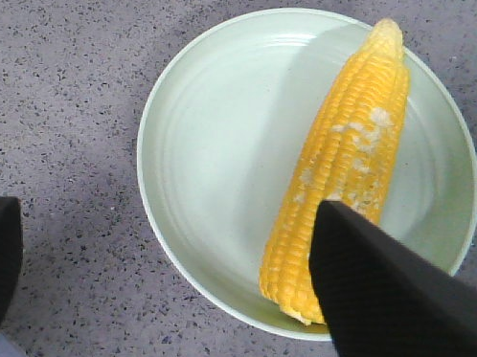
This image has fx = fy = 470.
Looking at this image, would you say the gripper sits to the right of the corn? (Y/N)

N

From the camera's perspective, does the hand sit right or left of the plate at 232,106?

left

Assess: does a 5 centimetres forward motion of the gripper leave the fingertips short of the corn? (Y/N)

Y

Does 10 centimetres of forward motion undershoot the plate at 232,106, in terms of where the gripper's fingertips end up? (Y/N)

Y

